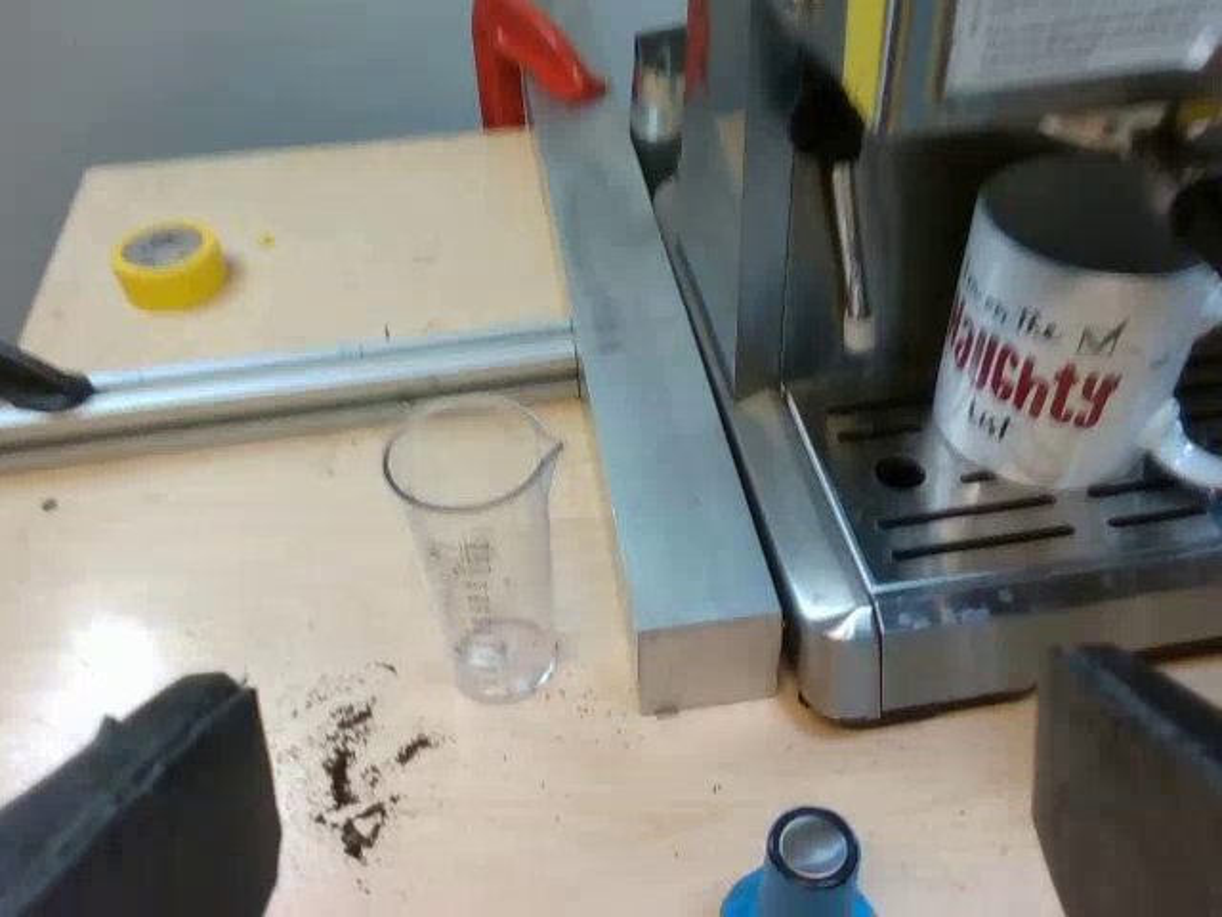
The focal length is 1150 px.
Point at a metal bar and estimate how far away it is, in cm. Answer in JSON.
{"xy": [155, 409], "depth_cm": 54.0}
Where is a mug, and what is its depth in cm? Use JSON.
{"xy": [1079, 314], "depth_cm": 37.0}
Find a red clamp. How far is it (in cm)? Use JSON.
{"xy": [516, 39], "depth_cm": 67.8}
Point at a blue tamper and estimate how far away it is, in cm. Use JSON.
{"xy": [808, 874], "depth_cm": 31.4}
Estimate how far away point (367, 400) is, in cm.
55.1
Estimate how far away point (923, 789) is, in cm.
40.8
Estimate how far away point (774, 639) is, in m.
0.41
